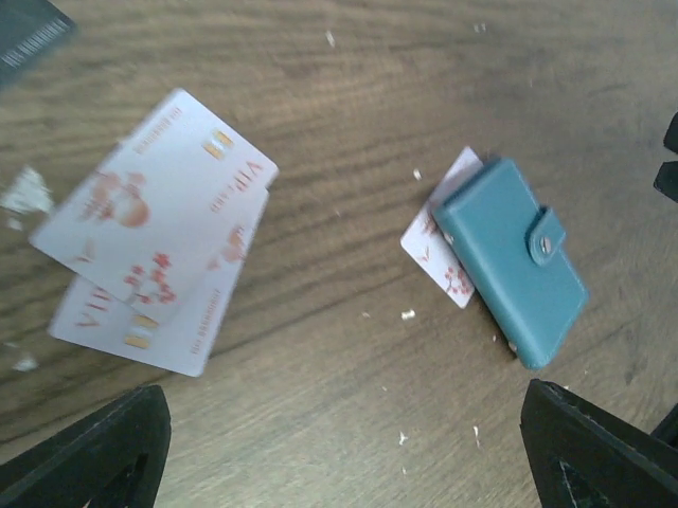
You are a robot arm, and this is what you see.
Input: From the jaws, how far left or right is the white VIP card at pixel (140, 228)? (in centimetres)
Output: left: 8.0
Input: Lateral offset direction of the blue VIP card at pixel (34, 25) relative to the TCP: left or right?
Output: left
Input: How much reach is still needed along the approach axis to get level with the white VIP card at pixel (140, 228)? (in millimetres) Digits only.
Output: 79
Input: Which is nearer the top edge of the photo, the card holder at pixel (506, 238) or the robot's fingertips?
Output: the card holder at pixel (506, 238)
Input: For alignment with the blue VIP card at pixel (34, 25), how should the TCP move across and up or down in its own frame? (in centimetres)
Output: left: 11.8, up: 8.6
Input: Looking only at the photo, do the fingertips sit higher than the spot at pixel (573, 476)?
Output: yes
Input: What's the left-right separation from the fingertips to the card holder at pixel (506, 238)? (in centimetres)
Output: right: 9.0
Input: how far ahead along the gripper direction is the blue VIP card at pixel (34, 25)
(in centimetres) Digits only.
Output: 10.6
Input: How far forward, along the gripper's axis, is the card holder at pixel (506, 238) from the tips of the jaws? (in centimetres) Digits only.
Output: 14.1
